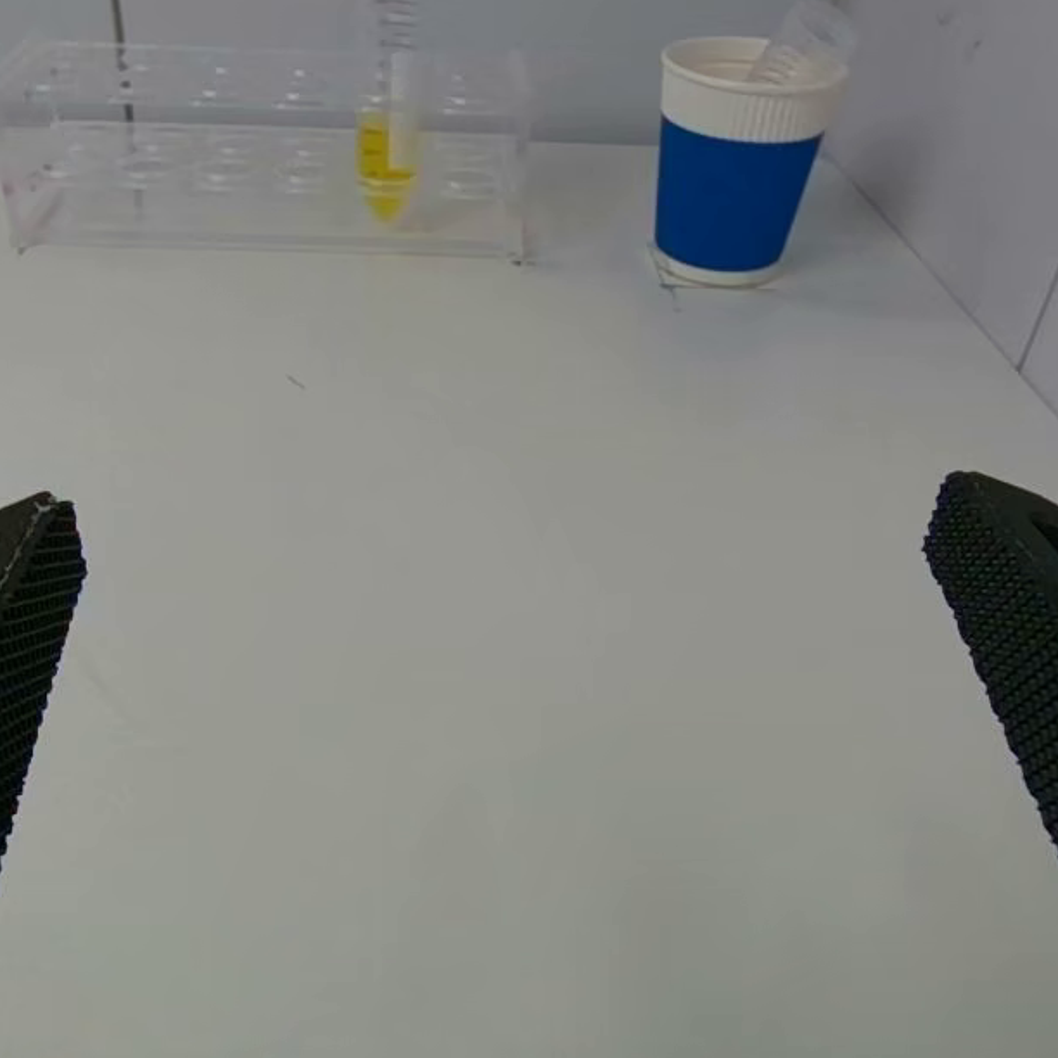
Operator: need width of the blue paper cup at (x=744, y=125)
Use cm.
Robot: 6 cm wide.
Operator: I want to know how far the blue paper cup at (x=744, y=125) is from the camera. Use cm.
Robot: It's roughly 46 cm from the lens.
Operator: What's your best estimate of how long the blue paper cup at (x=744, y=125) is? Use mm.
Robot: Looks like 111 mm.
